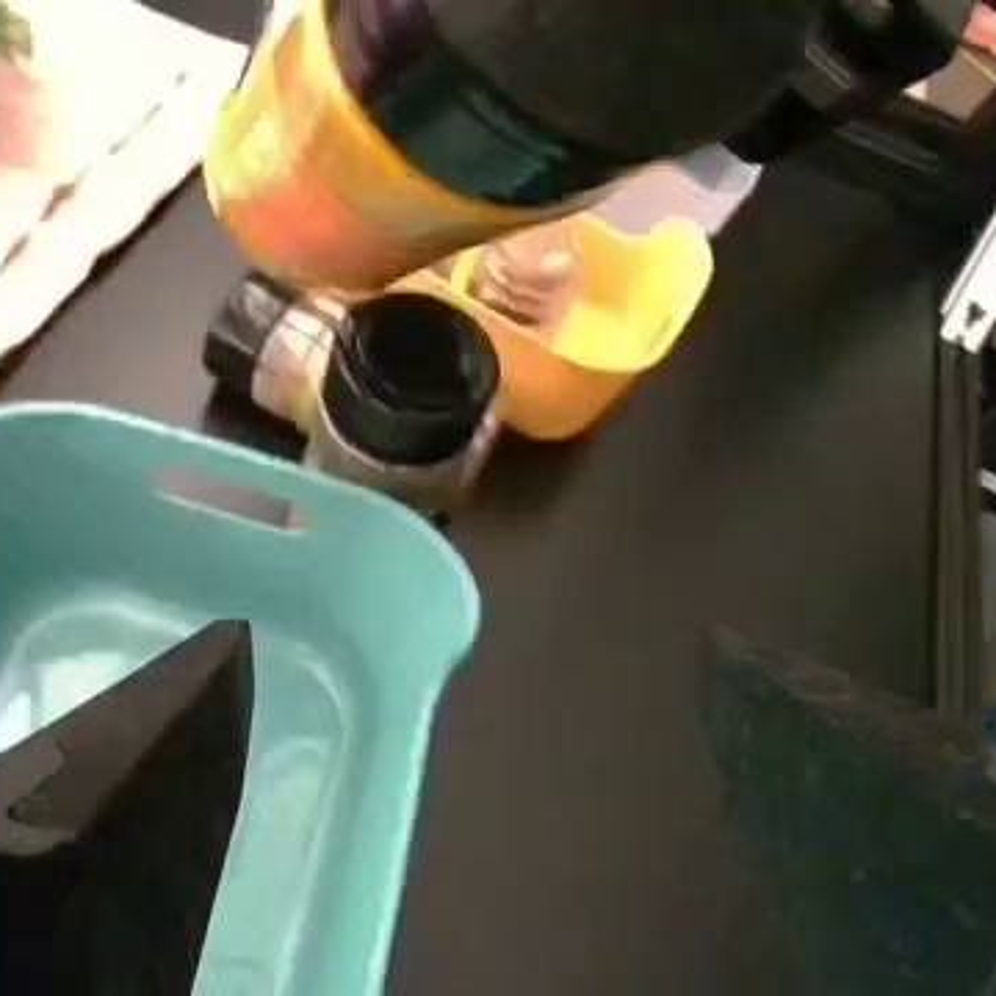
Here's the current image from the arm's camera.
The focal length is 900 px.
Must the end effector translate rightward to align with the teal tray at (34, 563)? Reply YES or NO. NO
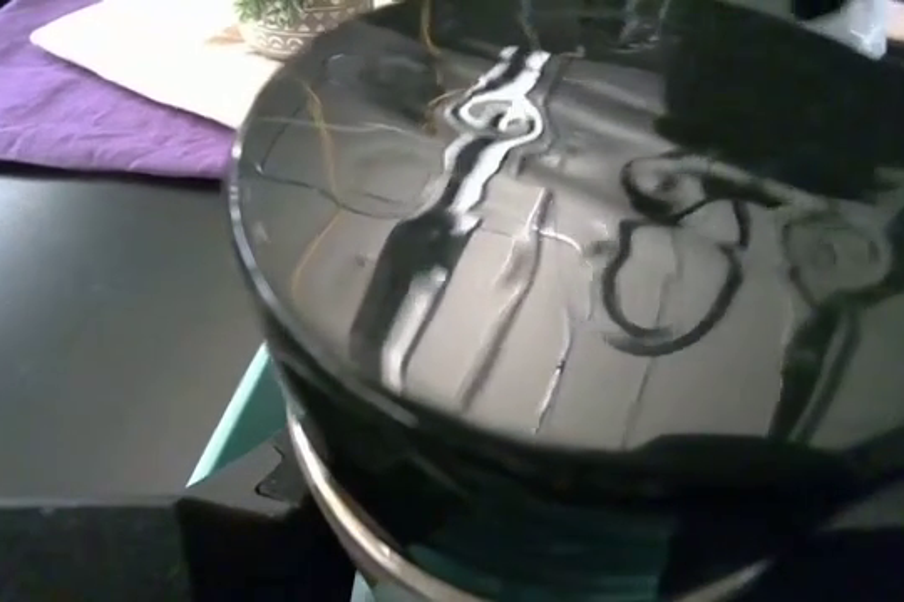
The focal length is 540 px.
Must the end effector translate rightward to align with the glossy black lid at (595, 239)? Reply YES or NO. YES
